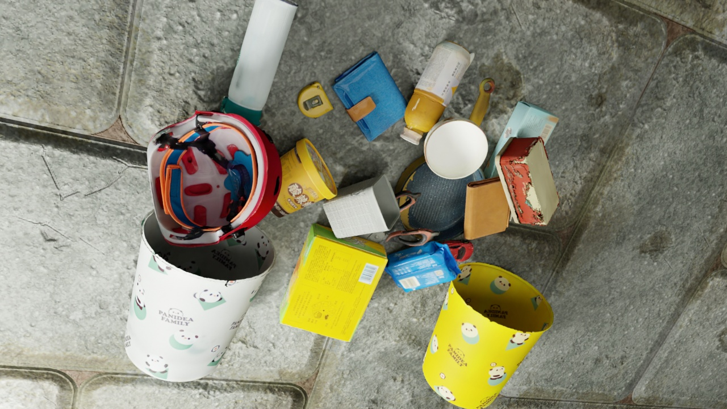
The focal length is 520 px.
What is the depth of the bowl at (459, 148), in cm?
94.9
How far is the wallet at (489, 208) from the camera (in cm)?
107.1
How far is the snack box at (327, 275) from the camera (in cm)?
105.2
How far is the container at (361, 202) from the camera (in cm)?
99.0
